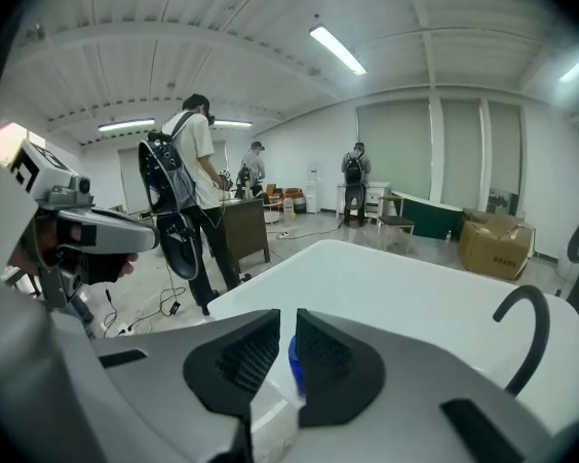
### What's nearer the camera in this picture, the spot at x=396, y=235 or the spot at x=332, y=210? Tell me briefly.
It looks like the spot at x=396, y=235 is nearer.

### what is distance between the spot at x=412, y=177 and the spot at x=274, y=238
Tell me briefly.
I get 3.01 m.

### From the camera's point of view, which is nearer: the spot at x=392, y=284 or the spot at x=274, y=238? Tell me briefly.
The spot at x=392, y=284 is nearer the lens.

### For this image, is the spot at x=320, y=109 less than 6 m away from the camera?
yes

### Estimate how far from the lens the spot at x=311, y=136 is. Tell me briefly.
3.78 m from the camera.

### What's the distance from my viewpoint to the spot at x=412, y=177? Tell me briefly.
Estimated at 2.56 m.

